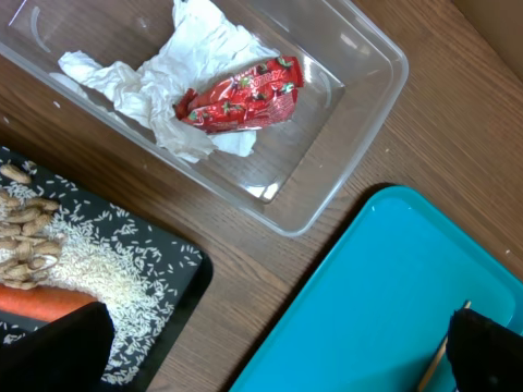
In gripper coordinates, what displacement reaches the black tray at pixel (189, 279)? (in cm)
9.7 cm to the left, 16.7 cm down, 22.2 cm forward
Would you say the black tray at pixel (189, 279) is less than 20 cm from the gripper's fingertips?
no
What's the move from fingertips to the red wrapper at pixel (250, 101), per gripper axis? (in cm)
2.8 cm to the left, 1.1 cm up, 24.2 cm forward
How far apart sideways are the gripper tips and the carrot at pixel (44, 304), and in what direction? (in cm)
21.7 cm to the left
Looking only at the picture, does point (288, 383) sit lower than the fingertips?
yes
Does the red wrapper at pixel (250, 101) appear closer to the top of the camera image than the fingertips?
yes
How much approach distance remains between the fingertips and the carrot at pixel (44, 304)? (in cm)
approximately 17.3 cm
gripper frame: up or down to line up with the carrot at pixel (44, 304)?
down
